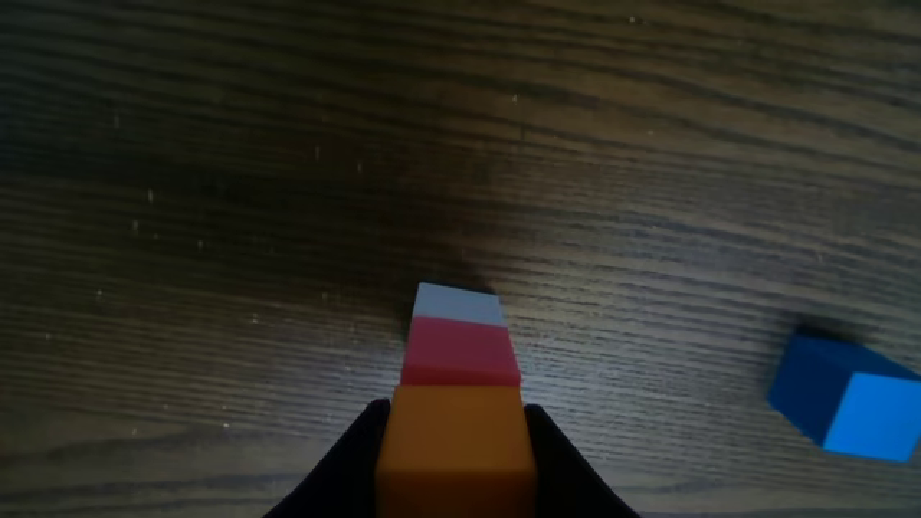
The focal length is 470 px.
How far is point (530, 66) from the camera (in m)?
0.13
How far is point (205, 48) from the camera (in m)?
0.13
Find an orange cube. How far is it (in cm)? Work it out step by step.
Position in the image: (455, 461)
Edge pixels: (380, 451), (531, 451)
Apparent size = 531 - 380 = 151 px
True size: about 2.5 cm
Depth = focal length * true size / apparent size = 470 * 2.5 / 151 = 7.8 cm
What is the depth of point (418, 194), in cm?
14.3
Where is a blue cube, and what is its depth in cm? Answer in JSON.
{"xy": [845, 393], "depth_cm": 13.0}
